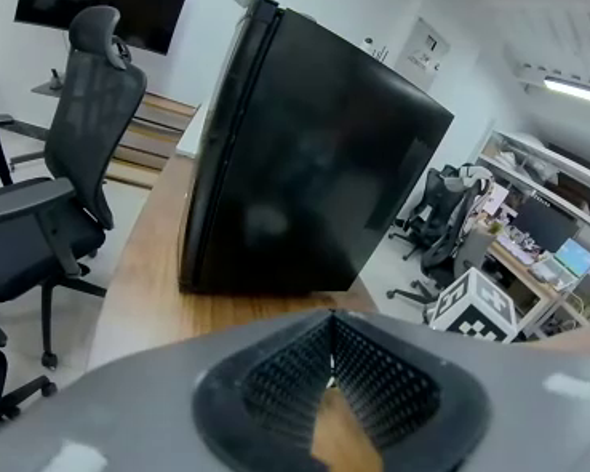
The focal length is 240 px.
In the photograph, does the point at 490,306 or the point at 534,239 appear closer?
the point at 490,306

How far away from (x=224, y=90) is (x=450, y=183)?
168.3 cm

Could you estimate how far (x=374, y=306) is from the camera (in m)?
0.621

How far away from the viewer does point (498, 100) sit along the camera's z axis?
83.42 inches

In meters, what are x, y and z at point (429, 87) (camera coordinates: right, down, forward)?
(1.270, -1.400, 1.802)

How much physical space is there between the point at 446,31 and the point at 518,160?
7.437 ft

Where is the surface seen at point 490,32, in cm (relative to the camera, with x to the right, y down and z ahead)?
(209.6, -215.7, 152.7)

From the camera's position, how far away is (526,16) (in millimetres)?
1098

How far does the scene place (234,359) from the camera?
7.6 cm

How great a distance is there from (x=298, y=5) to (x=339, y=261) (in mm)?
1897

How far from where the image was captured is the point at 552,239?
1579 millimetres

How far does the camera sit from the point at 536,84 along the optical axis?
1.809m

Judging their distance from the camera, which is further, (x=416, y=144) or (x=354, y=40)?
(x=354, y=40)

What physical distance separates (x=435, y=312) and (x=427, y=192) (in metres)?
2.456

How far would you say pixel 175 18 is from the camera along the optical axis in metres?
1.029

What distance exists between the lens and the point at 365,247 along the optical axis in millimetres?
499

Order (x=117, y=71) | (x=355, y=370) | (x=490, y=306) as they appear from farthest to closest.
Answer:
(x=117, y=71) > (x=490, y=306) > (x=355, y=370)

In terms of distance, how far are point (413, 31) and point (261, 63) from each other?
7.116 feet

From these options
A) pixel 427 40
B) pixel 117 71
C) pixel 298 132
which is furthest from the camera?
pixel 427 40

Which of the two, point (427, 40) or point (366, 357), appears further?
point (427, 40)

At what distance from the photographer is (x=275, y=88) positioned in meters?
0.259

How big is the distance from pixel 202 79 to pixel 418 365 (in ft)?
6.672

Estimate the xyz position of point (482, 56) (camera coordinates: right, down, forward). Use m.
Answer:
(2.020, -1.904, 1.699)
